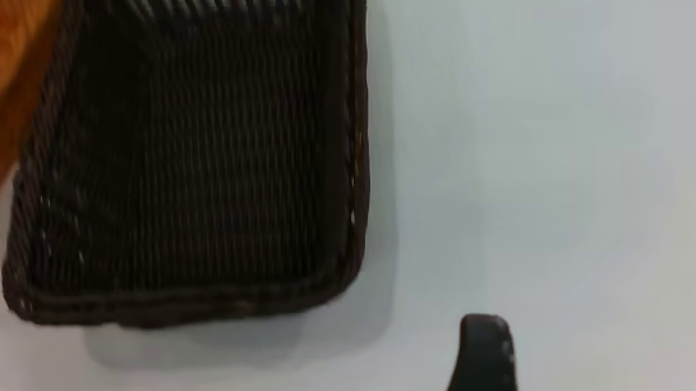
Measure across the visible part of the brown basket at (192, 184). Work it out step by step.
Physical span ≈ 20.8 cm
Edges: (35, 121), (366, 114)
Apparent span = √((366 - 35)² + (121 - 114)²) = 331 px
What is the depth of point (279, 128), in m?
0.568
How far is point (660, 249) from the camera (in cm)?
49.9
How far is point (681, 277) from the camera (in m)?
0.488
